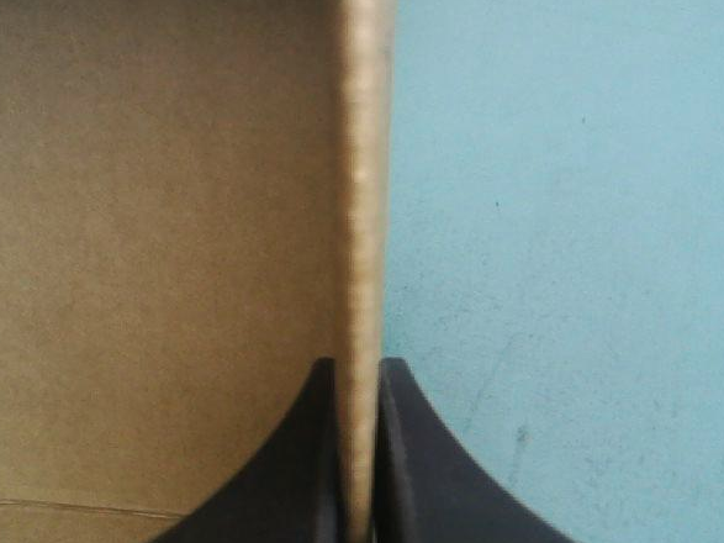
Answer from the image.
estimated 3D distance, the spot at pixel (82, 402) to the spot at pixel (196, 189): 7.8cm
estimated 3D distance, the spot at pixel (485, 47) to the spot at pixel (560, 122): 7.8cm
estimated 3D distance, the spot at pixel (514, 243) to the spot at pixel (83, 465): 28.6cm
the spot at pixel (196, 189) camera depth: 16.7cm
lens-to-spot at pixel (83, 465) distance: 19.6cm
